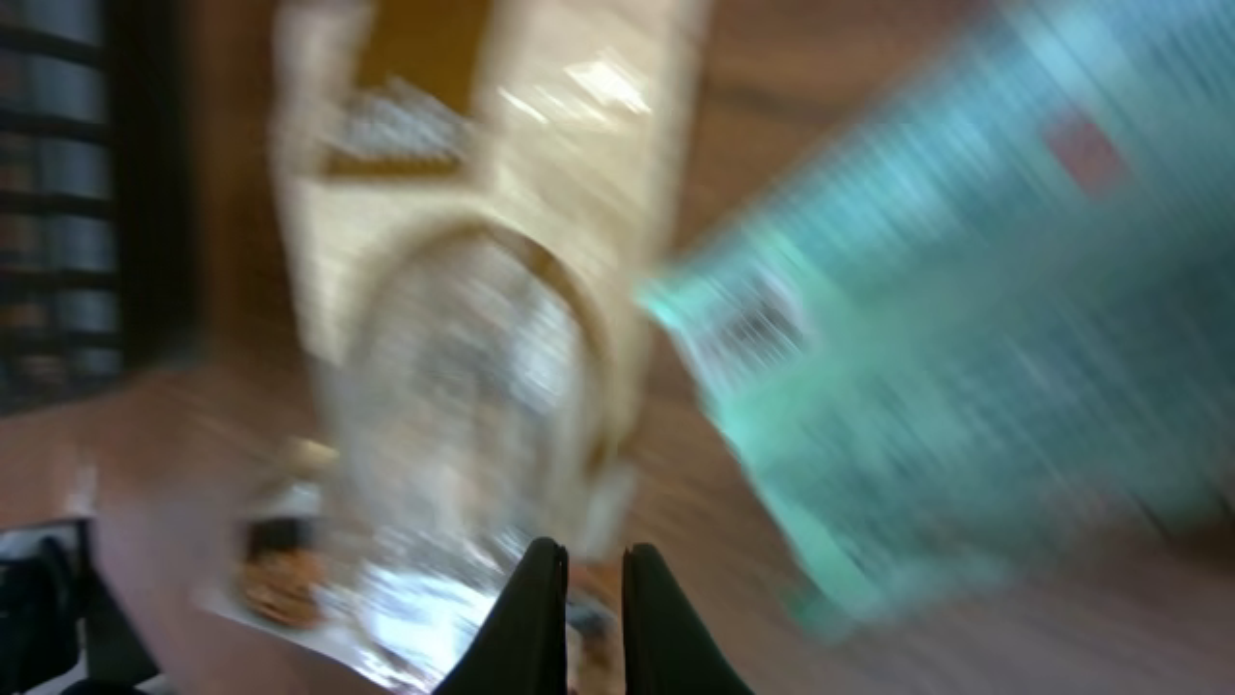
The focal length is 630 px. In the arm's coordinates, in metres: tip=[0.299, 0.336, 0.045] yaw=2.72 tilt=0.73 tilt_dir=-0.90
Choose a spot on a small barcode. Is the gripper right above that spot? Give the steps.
Small barcode: at (753, 338)
Spot straight below the gripper: (765, 481)
Gap right in the picture: about -0.004 m
Gap up in the picture: about 0.031 m
Picture right, in the arm's axes = (cos(yaw), sin(yaw)) = (cos(2.72), sin(2.72)) = (-0.912, 0.409)
Picture up, in the arm's axes = (-sin(yaw), cos(yaw)) = (-0.409, -0.912)
Move = gap right * picture right + gap up * picture up = -0.004 * (-0.912, 0.409) + 0.031 * (-0.409, -0.912) = (-0.009, -0.030) m
Goal = tip + move = (0.299, 0.336) + (-0.009, -0.030) = (0.290, 0.306) m
Length of the move = sqrt((-0.009)^2 + (-0.030)^2) = 0.031 m
Lined up (within 0.02 m)? 0.031 >= 0.02, so no
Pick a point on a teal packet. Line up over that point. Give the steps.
Teal packet: at (950, 321)
Spot straight below the gripper: (765, 481)
Gap right in the picture: about 0.034 m
Gap up in the picture: about 0.037 m
Picture right, in the arm's axes = (cos(yaw), sin(yaw)) = (cos(2.72), sin(2.72)) = (-0.912, 0.409)
Picture up, in the arm's axes = (-sin(yaw), cos(yaw)) = (-0.409, -0.912)
Move = gap right * picture right + gap up * picture up = 0.034 * (-0.912, 0.409) + 0.037 * (-0.409, -0.912) = (-0.046, -0.020) m
Goal = tip + move = (0.299, 0.336) + (-0.046, -0.020) = (0.253, 0.316) m
Length of the move = sqrt((-0.046)^2 + (-0.020)^2) = 0.050 m
Already lined up (within 0.02 m)? 0.050 >= 0.02, so no
